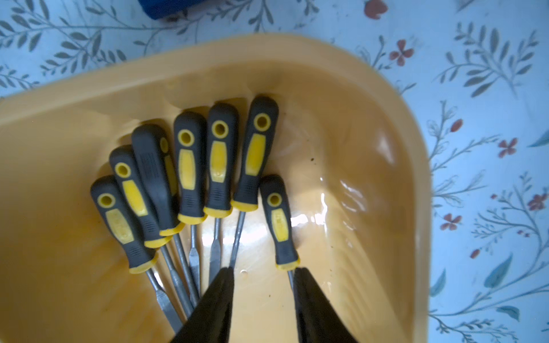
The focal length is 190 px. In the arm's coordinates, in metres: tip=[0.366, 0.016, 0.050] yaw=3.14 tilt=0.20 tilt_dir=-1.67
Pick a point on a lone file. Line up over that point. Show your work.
Lone file: pixel (279, 219)
Spot straight below the gripper: (266, 228)
Error right in the image ≈ 0.008 m
Error up in the image ≈ 0.016 m
Image right, in the arm's axes = (cos(yaw), sin(yaw)) = (cos(3.14), sin(3.14)) = (-1.000, 0.002)
Image up, in the arm's axes = (-sin(yaw), cos(yaw)) = (-0.002, -1.000)
Move = error right · image right + error up · image up = 0.008 · (-1.000, 0.002) + 0.016 · (-0.002, -1.000) = (-0.008, -0.016) m
Target = tip + move = (0.366, 0.016) + (-0.008, -0.016) = (0.358, 0.000) m
Distance to move = √((-0.008)² + (-0.016)²) = 0.018 m
Lined up already (within 0.02 m)? 0.018 < 0.02, so yes
